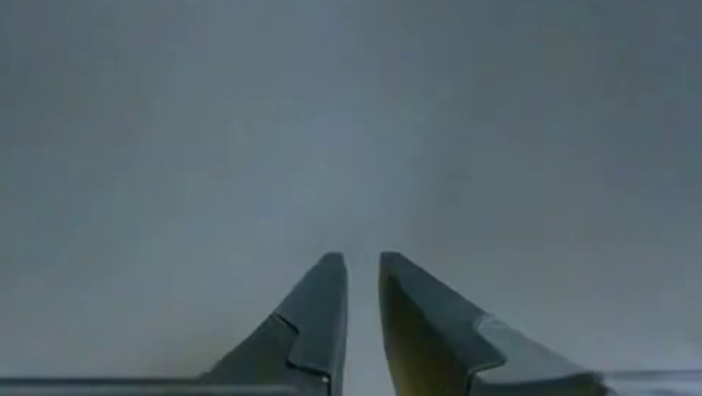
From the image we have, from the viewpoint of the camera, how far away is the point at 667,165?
29.5cm

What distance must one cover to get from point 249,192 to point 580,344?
0.224 m

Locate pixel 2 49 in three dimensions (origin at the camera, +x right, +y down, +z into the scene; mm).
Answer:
(-244, -103, 324)

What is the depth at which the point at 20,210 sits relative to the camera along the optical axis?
0.320 metres

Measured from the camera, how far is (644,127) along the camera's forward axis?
29.7 centimetres

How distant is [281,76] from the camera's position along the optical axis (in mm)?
311

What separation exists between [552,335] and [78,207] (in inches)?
12.44

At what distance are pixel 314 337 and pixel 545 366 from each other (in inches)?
1.19

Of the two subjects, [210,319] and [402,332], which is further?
[210,319]

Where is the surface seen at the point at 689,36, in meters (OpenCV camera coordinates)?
(0.201, -0.096, 0.297)

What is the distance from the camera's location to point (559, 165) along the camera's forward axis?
0.299m

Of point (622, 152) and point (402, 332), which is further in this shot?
point (622, 152)

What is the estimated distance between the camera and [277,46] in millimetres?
312

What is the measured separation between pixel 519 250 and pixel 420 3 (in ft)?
0.542

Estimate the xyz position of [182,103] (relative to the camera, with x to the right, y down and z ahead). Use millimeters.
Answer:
(-112, -62, 315)

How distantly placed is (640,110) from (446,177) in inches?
4.76

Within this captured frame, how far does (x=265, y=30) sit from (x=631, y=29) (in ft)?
0.738

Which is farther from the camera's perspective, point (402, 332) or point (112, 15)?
point (112, 15)

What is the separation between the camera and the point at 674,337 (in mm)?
293

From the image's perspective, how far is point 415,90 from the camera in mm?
306

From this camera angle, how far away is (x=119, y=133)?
1.040 ft
